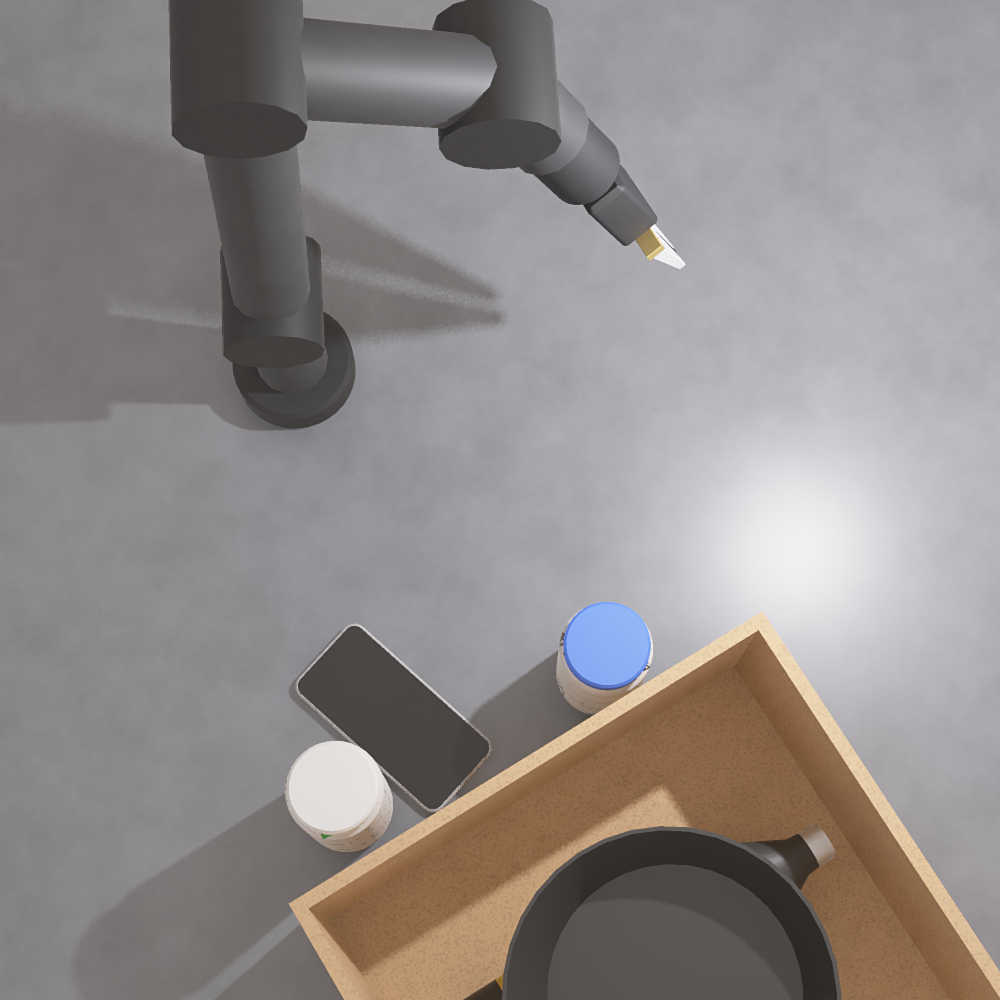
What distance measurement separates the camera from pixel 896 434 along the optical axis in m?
1.69

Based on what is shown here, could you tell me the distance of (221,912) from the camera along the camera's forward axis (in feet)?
5.23

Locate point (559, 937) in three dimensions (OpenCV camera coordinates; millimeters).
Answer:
(44, 322, 1490)

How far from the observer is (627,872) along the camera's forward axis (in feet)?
4.89

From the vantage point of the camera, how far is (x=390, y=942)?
158.5 centimetres

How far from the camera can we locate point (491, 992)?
1.51 meters

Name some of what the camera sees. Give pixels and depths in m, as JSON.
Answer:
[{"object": "jar", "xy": [339, 796], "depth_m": 1.467}]

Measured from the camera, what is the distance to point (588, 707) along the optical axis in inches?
62.57

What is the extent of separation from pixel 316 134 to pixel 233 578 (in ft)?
1.30

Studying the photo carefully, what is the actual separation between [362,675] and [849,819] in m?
0.40

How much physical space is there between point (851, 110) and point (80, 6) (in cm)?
68.2

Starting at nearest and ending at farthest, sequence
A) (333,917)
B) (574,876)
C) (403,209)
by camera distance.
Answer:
(574,876) < (333,917) < (403,209)

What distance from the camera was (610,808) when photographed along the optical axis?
1.61 metres

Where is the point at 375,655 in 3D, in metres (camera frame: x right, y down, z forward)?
(-0.101, 0.126, 1.635)

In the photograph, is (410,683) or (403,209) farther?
(403,209)

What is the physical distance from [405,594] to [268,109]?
2.034ft

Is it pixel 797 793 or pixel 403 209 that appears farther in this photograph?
pixel 403 209

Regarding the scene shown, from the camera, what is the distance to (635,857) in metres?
1.48
